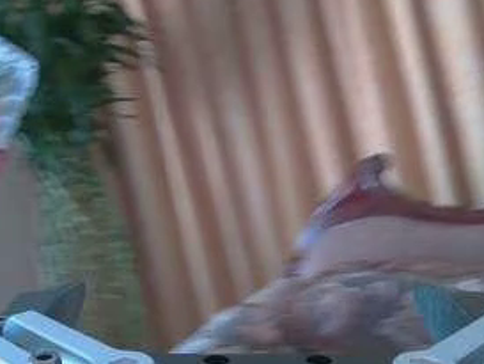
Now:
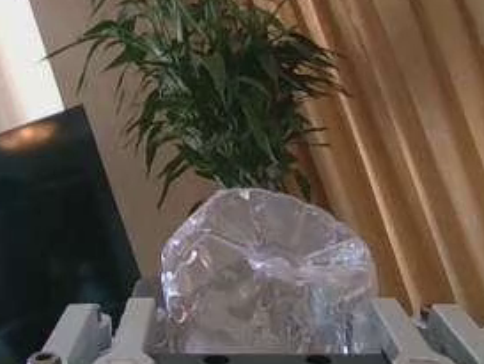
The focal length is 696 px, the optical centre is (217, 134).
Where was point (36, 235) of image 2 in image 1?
out of view
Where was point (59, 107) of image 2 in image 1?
out of view
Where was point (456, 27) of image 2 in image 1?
[263, 20]
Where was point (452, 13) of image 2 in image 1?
[262, 7]
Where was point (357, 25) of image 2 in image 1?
[173, 6]
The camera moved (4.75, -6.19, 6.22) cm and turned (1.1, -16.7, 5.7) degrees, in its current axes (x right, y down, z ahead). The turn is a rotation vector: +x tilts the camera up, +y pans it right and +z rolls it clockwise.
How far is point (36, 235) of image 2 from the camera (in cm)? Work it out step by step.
Match in image 1: out of view, so can't triangulate
Depth ≈ 255.4 cm
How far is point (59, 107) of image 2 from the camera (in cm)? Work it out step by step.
Match in image 1: out of view, so can't triangulate
Depth ≈ 292.9 cm
